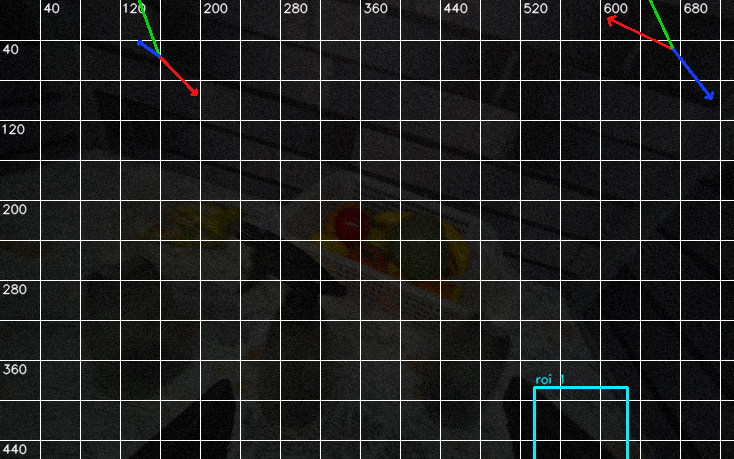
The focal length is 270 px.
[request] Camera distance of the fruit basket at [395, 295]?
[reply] about 15.4 inches
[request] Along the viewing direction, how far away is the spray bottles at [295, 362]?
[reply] about 9.7 inches
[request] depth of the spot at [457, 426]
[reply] about 12.8 inches
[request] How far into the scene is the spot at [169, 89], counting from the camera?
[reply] about 23.7 inches
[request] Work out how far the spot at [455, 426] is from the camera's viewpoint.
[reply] about 12.8 inches
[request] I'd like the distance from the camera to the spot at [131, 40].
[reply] about 22.3 inches
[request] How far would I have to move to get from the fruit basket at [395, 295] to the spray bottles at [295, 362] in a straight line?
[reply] about 7.2 inches
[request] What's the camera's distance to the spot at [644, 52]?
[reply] about 17.3 inches
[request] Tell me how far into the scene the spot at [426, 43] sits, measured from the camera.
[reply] about 19.2 inches
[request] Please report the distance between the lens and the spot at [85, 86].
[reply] about 24.6 inches
